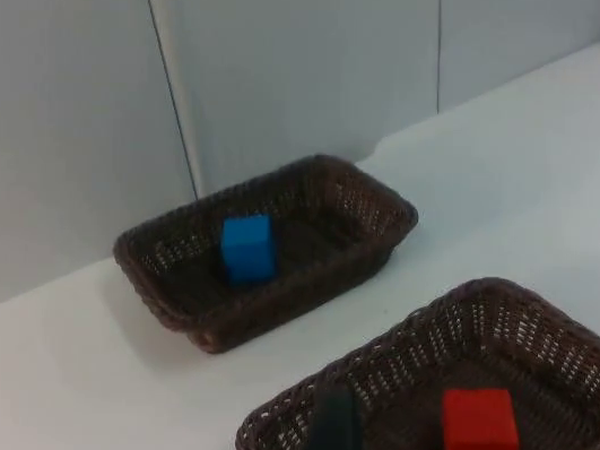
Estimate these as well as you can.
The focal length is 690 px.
(1) pixel column 504, row 192 or pixel column 365, row 262 nearer to camera
Reply in plain English.
Solution: Pixel column 365, row 262 is closer to the camera.
(2) Could you check if pixel column 510, row 89 is closer to the camera than 100 inches?
Solution: Yes.
(3) Could you estimate how far pixel column 84, row 425 is from the camera? Reply in plain English.
Solution: Maybe 24.7 inches.
(4) Give me the range from the camera to pixel column 246, row 120. Reply in plain English.
Solution: About 33.6 inches.
(5) How far from pixel column 224, row 448 is pixel column 504, row 192? Reply in plain English.
Solution: 18.7 inches or so.
(6) So how far away from us is pixel column 224, row 448 in this picture? Reply in plain English.
Solution: About 23.2 inches.
